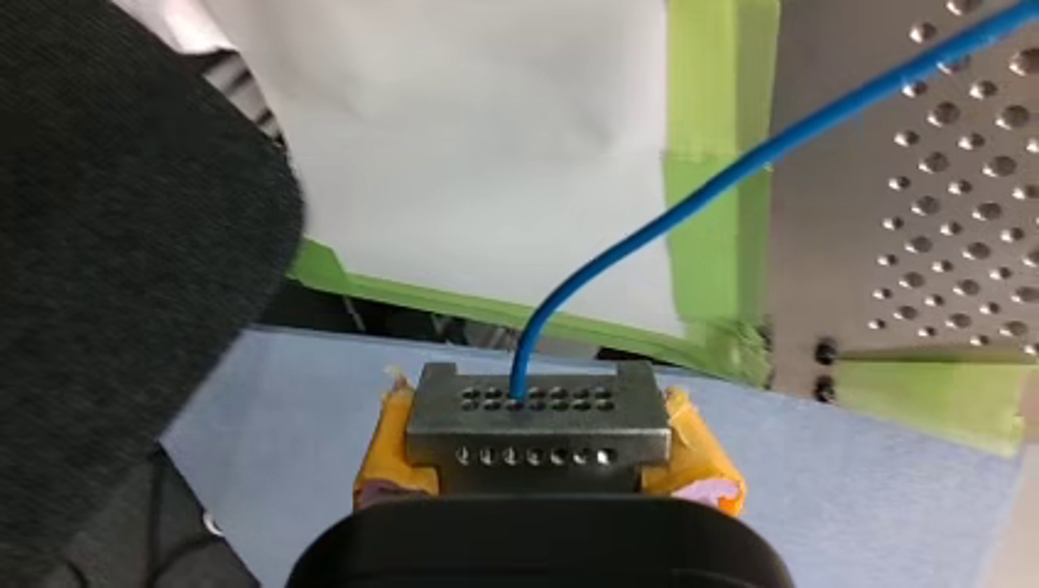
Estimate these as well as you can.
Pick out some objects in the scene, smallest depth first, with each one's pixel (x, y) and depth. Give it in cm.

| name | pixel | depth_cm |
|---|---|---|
| perforated metal plate | [910, 229] | 29.1 |
| green tape | [969, 405] | 33.7 |
| white paper sheet | [481, 148] | 36.6 |

